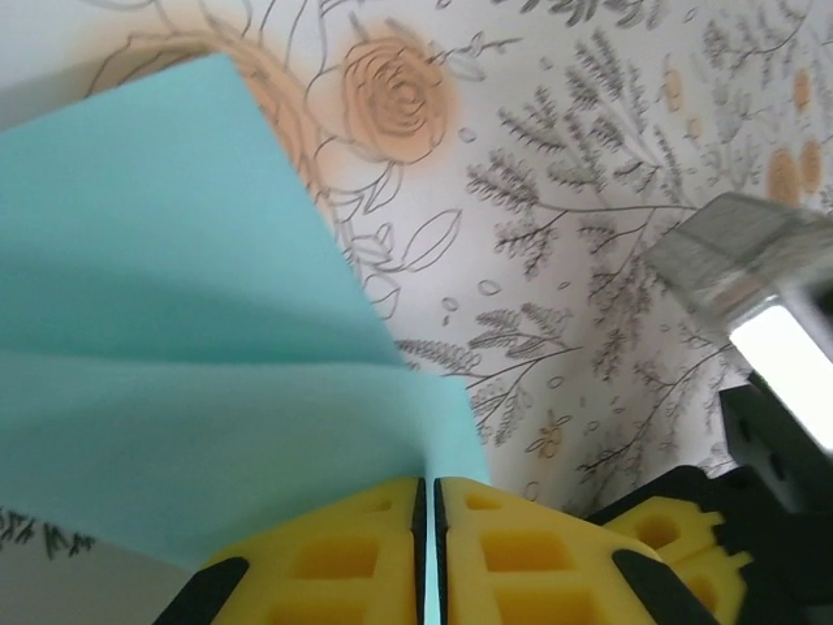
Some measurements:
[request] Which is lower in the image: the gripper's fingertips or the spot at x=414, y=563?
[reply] The spot at x=414, y=563.
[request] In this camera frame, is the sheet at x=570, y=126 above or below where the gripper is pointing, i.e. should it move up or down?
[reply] Up.
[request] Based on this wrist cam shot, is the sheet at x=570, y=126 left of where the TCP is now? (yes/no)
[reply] No.
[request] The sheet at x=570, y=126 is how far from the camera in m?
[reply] Around 0.144 m.
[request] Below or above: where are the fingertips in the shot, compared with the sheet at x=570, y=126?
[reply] Below.
